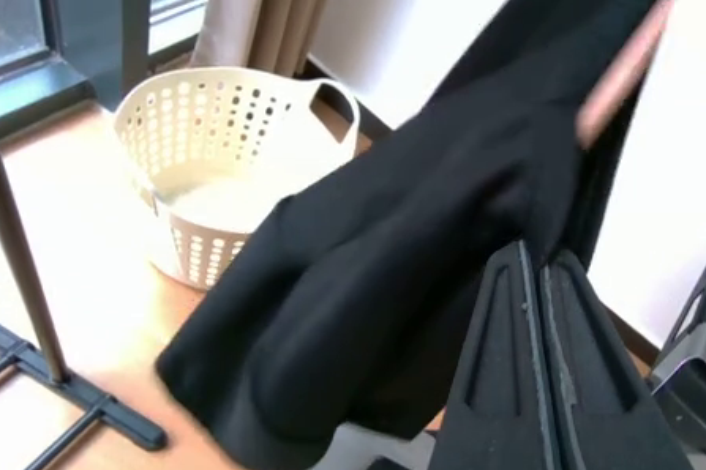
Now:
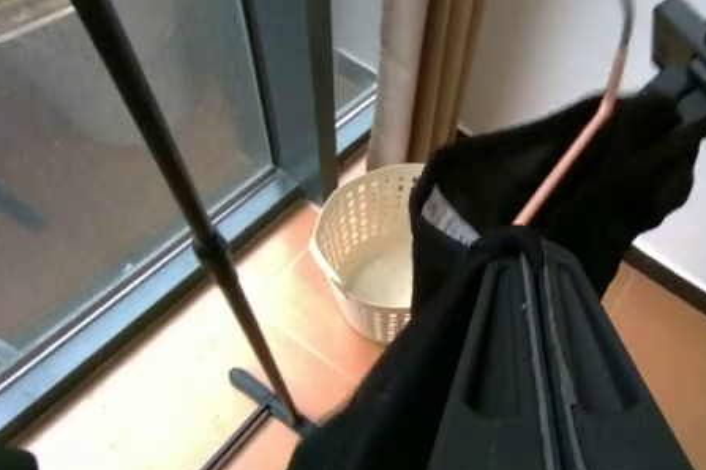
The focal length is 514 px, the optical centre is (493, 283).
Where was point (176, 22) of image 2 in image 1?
out of view
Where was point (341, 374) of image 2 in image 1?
[141, 320]
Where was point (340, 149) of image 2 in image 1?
[153, 48]
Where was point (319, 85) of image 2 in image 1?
out of view
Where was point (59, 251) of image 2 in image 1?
out of view
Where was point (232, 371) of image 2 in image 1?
out of view
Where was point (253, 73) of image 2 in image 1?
out of view
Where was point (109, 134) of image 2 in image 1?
out of view
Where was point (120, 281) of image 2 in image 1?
out of view
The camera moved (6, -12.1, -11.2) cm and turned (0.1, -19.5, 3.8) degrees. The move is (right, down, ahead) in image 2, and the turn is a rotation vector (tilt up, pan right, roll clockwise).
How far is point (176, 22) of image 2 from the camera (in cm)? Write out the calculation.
Same point in image 1: out of view, so can't triangulate
Estimated depth ~ 97.0 cm
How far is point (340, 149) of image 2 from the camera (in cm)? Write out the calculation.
Same point in image 1: (153, 48)
Lens distortion: small
With the camera's turn undone = (153, 48) rotated by (-0.1, 19.5, -3.8) degrees = (353, 97)
Parallax in y = 97 - 149 = -52 px
Pixels from centre = 97 - 283 = -186 px
Depth = (focal length * move down - pixels from centre * move ahead) / parallax = (514 * (-12.1) - (-186) * (-11.2)) / (-52) = (-6219.4 - 2083.2) / (-52) = -8302.6 / (-52) = 159.7 cm
